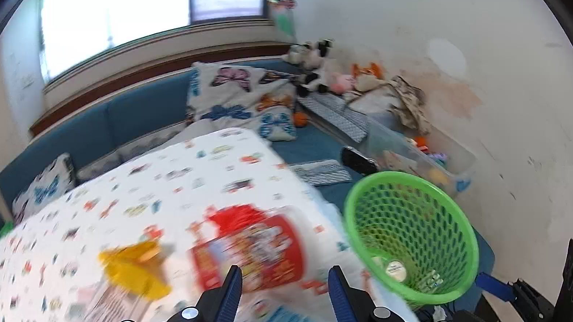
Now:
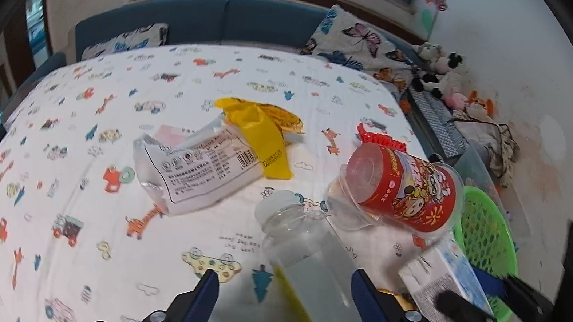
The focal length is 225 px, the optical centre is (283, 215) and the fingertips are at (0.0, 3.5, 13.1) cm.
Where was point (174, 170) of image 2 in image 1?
out of view
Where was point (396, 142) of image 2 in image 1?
[241, 208]
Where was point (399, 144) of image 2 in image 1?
[242, 210]
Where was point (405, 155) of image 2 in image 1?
[221, 242]
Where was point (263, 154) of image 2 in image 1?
[139, 288]
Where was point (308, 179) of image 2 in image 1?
[184, 284]
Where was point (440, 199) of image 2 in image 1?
[279, 257]
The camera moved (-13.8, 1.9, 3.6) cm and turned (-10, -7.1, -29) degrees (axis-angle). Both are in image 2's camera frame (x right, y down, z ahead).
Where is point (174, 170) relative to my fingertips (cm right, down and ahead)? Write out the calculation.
Same point in image 1: out of view, so can't triangulate
Estimated depth ≈ 16.7 cm
Right of the camera ≈ -9.0 cm
Down from the camera ≈ -3.7 cm
Offset = (right, down, depth) − fingertips = (-9.0, -3.7, 16.7) − (0.0, 3.5, 13.1) = (-9.0, -7.2, 3.6) cm
Is that point where the fingertips would close? no
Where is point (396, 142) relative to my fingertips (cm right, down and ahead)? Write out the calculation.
Same point in image 1: (241, 208)
Lens distortion: too large to triangulate
Estimated depth ≈ 24.1 cm
Right of the camera ≈ 14.0 cm
Down from the camera ≈ -8.9 cm
Offset = (right, down, depth) − fingertips = (14.0, -8.9, 24.1) − (0.0, 3.5, 13.1) = (14.0, -12.4, 11.0) cm
Is that point where the fingertips would close? no
